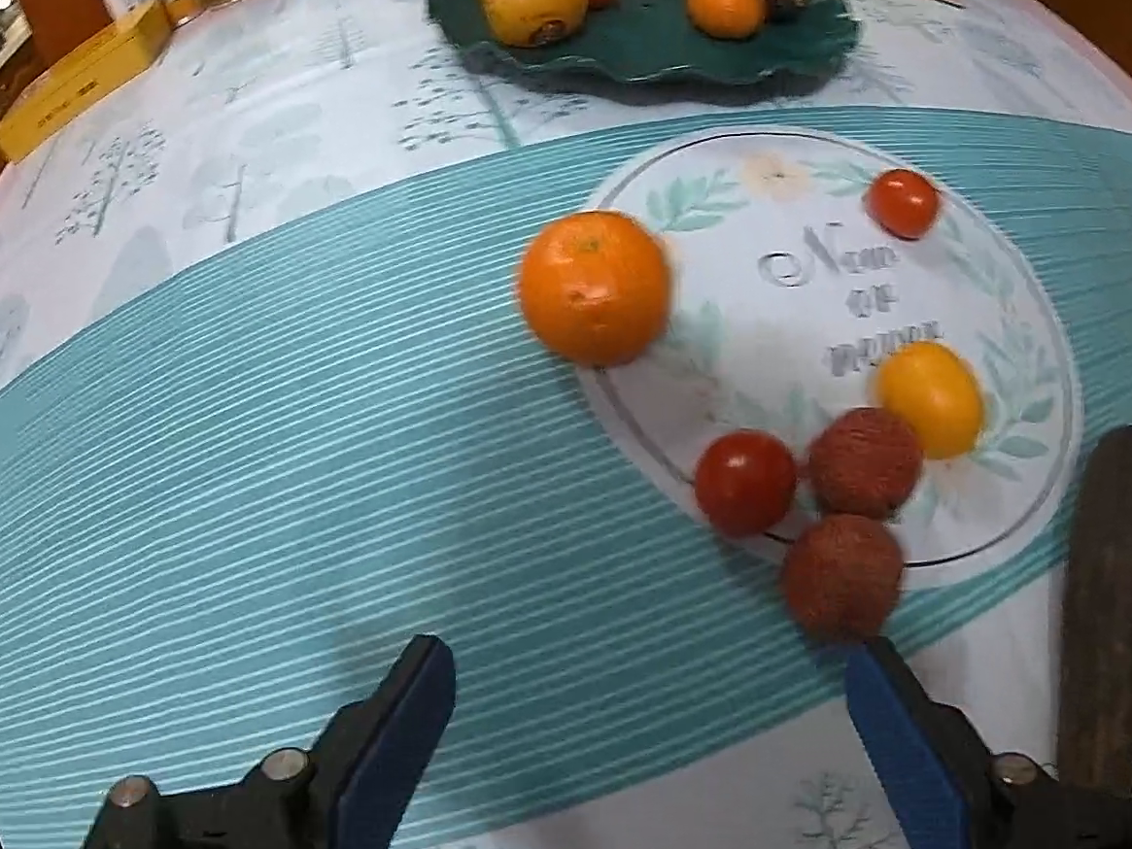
### Pick the larger one by real-world size: the cherry tomato located at [744, 481] or the mandarin.
the mandarin

### Toward which side of the frame must the yellow-orange fruit located at [928, 399] be moved to get to the cherry tomato located at [744, 481]? Say left or right.
left

### Where the mandarin located at [594, 286] currently is, that's where the cherry tomato located at [744, 481] should go; what's the move in the camera's left/right, up/down and forward/back directions? In cm, please.
left by 3.7 centimeters, then up by 5.1 centimeters, then forward by 0.6 centimeters

